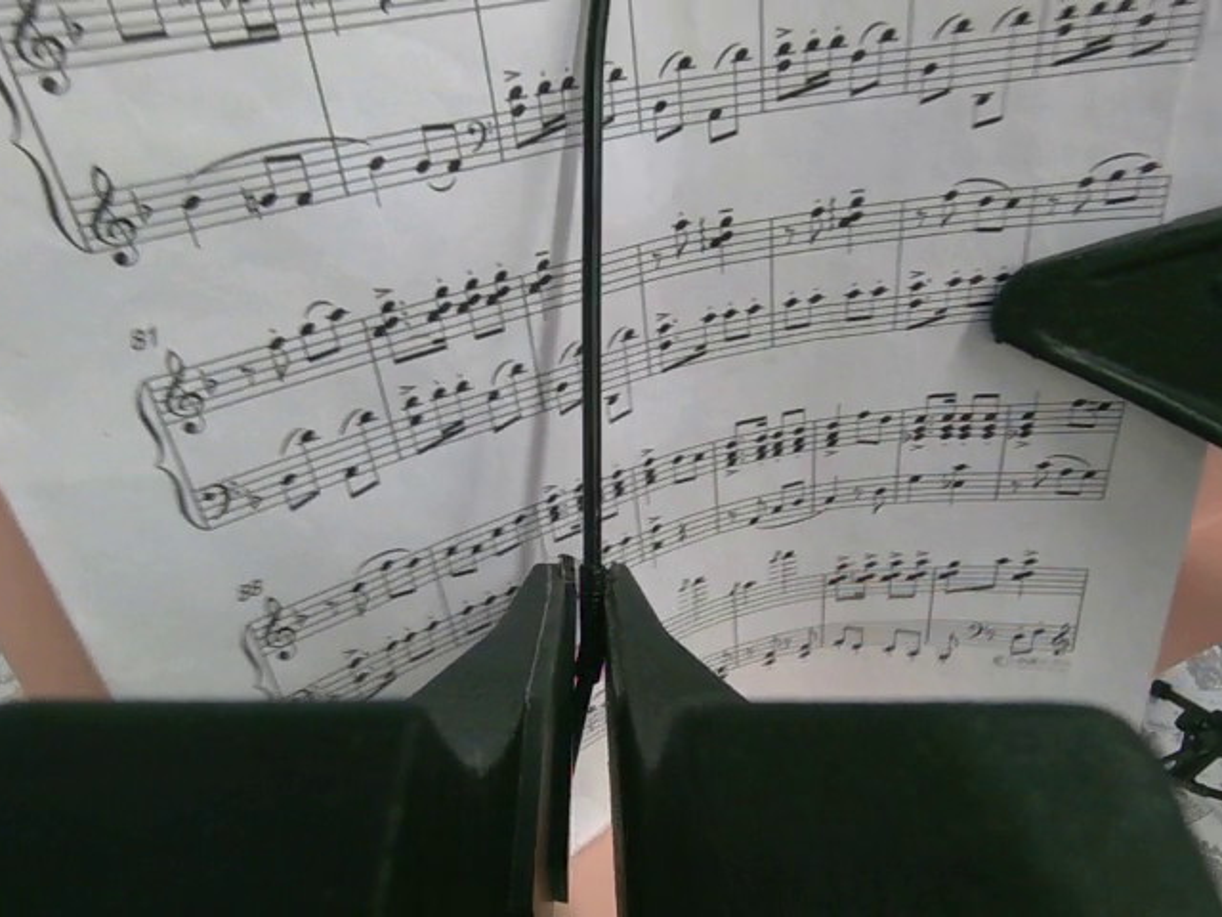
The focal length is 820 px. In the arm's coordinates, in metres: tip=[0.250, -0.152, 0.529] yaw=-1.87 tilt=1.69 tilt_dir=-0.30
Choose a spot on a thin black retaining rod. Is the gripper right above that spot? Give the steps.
Thin black retaining rod: at (592, 285)
Spot straight below the gripper: (587, 570)
Error right in the image ≈ -0.001 m
Error up in the image ≈ 0.025 m
Image right, in the arm's axes = (cos(yaw), sin(yaw)) = (cos(-1.87), sin(-1.87)) = (-0.295, -0.956)
Image up, in the arm's axes = (-sin(yaw), cos(yaw)) = (0.956, -0.295)
Move = error right × image right + error up × image up = -0.001 × (-0.295, -0.956) + 0.025 × (0.956, -0.295) = (0.024, -0.006) m
New position = tip + move = (0.250, -0.152) + (0.024, -0.006) = (0.274, -0.158) m
Length of the move = √(0.024² + (-0.006)²) = 0.025 m
Lined up (within 0.02 m)? 0.025 ≥ 0.02, so no
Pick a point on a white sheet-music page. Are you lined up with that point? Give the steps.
White sheet-music page: at (858, 384)
Spot straight below the gripper: (587, 570)
Error right in the image ≈ 0.054 m
Error up in the image ≈ 0.038 m
Image right, in the arm's axes = (cos(yaw), sin(yaw)) = (cos(-1.87), sin(-1.87)) = (-0.295, -0.956)
Image up, in the arm's axes = (-sin(yaw), cos(yaw)) = (0.956, -0.295)
Move = error right × image right + error up × image up = 0.054 × (-0.295, -0.956) + 0.038 × (0.956, -0.295) = (0.020, -0.063) m
New position = tip + move = (0.250, -0.152) + (0.020, -0.063) = (0.270, -0.215) m
Length of the move = √(0.020² + (-0.063)²) = 0.066 m
Lined up (within 0.02 m)? 0.066 ≥ 0.02, so no
